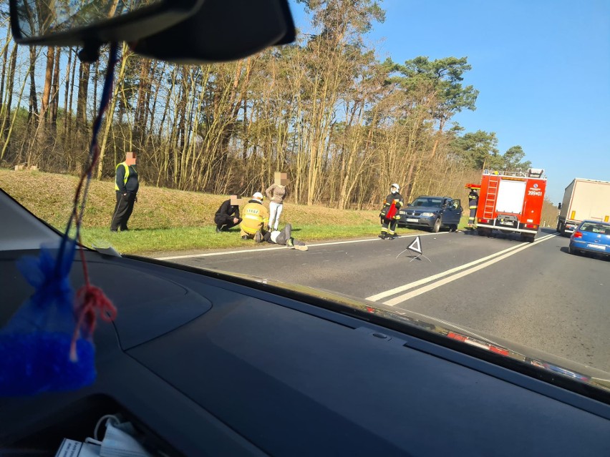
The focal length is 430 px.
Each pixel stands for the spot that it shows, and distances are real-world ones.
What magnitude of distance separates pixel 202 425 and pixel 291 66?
656 cm

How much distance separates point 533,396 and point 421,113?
1366 inches

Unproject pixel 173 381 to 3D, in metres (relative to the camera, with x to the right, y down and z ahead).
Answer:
(-0.42, 0.49, 1.37)

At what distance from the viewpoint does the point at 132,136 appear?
3979 mm

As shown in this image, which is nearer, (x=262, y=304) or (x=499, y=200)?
(x=262, y=304)

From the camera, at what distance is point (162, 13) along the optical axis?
0.71m

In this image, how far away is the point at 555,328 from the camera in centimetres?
600

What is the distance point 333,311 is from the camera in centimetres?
255

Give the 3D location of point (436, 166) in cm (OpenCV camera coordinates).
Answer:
(1243, -583, 4066)

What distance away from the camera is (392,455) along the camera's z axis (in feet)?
3.67

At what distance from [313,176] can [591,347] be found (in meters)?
22.6

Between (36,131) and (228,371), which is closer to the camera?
(228,371)

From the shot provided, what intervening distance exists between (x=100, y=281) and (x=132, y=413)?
1.04m

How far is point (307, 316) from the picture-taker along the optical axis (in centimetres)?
226

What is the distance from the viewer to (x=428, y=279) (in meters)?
8.75

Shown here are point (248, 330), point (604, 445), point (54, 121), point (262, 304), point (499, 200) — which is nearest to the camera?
point (604, 445)

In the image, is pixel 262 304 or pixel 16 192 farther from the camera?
pixel 16 192

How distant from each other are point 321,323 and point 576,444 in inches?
45.1

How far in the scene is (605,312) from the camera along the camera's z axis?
286 inches

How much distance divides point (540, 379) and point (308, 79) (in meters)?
16.3

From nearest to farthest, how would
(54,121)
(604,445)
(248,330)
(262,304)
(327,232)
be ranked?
(604,445) → (248,330) → (262,304) → (54,121) → (327,232)

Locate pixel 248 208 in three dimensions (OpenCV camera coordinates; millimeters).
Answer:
(-1496, -527, 11289)

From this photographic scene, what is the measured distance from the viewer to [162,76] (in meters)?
1.83
